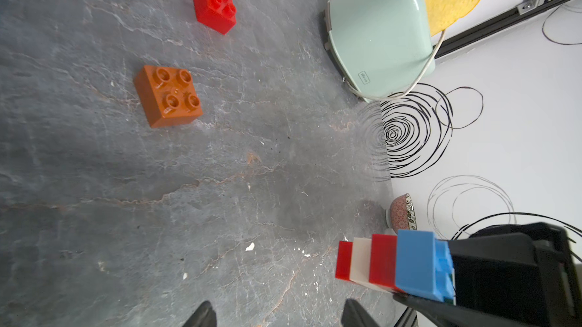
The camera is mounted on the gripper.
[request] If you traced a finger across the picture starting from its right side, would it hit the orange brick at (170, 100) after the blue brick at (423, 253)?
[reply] Yes
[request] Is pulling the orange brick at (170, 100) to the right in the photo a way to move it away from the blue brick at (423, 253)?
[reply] No
